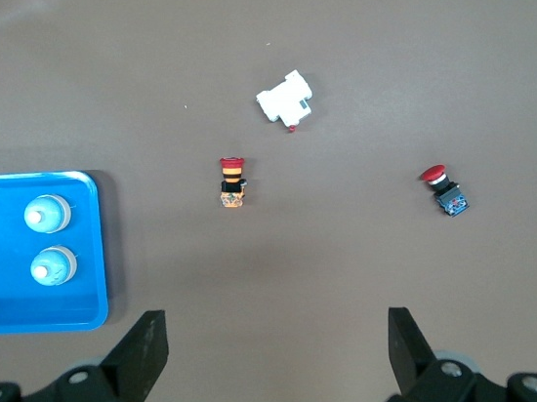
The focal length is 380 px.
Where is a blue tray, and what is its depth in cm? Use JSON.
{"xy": [22, 305], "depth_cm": 64.5}
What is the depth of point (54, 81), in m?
0.616
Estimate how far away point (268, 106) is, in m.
0.573
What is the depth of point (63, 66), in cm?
61.3
